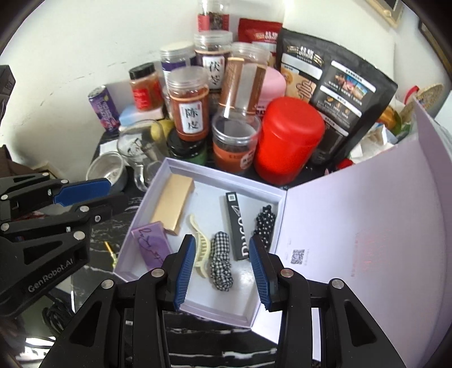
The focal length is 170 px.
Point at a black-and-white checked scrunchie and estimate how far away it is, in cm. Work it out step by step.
Pixel: (221, 263)
Endpoints: (210, 262), (230, 260)
Size in pixels = sqrt((230 - 210)^2 + (262 - 260)^2) = 20 px
Real size ≈ 3.1 cm
Distance from the camera = focal length * real size / size in pixels = 170 * 3.1 / 20 = 26.4 cm
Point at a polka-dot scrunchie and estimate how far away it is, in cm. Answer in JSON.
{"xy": [264, 226], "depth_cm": 28.2}
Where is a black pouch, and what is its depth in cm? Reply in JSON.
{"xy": [336, 82], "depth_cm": 20.1}
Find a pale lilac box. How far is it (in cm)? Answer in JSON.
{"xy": [158, 184], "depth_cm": 29.8}
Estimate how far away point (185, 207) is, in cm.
31.7
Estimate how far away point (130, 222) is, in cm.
30.5
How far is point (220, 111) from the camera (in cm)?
24.3
